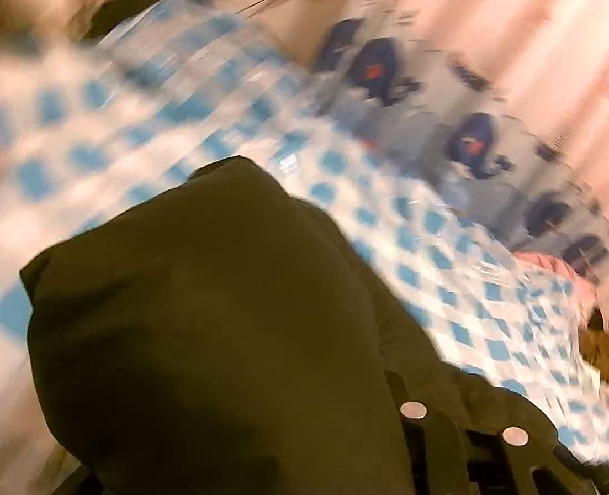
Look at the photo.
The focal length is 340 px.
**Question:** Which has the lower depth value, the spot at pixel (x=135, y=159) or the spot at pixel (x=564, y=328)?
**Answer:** spot at pixel (x=135, y=159)

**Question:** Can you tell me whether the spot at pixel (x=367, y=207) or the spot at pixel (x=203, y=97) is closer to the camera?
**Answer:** spot at pixel (x=203, y=97)

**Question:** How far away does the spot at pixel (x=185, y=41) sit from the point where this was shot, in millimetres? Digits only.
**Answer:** 540

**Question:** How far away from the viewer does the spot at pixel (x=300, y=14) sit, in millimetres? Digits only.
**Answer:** 1019

